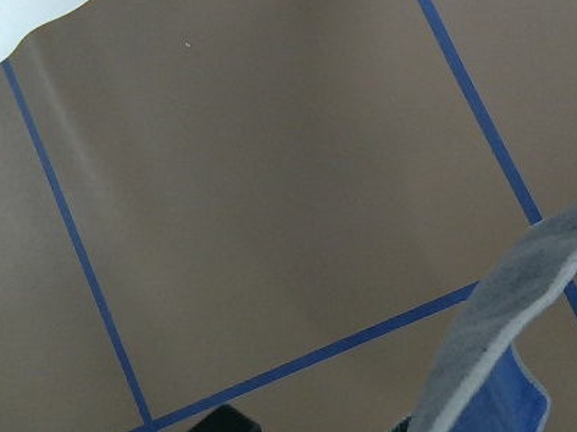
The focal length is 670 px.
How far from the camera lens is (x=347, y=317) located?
1.854ft

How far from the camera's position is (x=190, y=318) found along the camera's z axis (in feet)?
2.042

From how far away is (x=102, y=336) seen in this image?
65.9 centimetres

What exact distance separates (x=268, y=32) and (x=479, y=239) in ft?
0.849

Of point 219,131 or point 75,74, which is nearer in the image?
point 219,131

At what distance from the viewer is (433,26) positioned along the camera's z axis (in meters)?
0.541

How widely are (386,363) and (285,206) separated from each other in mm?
161

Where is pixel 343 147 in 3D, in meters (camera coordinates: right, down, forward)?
(0.047, -0.058, 0.568)

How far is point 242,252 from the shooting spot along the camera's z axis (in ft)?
1.978

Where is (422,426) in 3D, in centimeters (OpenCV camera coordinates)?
(4.3, 6.8, 21.0)

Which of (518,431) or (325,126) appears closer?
(518,431)

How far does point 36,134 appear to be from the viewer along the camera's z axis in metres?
0.690

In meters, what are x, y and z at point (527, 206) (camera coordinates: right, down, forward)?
(0.187, -0.007, 0.511)

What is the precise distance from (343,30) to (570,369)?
13.06 inches

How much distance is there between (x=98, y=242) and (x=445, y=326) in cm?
34.3

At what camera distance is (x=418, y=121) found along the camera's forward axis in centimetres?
54.5

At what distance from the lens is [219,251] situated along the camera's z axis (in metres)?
0.612

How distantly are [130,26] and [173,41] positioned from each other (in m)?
0.050

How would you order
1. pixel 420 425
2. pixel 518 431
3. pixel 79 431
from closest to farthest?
pixel 420 425 → pixel 518 431 → pixel 79 431

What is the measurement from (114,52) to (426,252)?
14.00 inches

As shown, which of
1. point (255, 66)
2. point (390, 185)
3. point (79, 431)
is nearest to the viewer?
point (390, 185)

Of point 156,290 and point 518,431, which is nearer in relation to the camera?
point 518,431

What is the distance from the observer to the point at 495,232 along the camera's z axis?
0.520 meters
